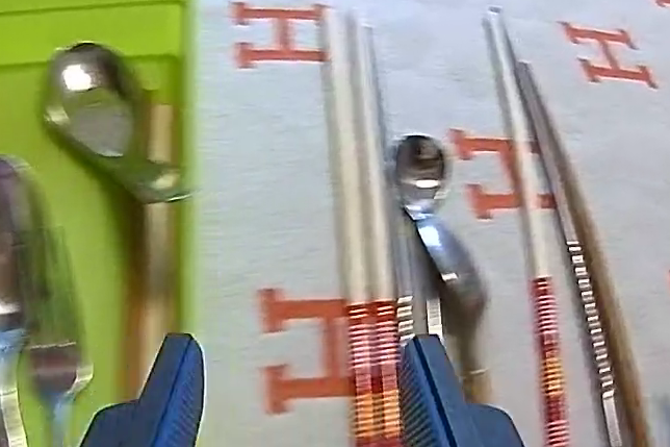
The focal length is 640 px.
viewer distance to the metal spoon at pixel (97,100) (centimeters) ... 25
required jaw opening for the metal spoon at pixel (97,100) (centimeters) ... 3
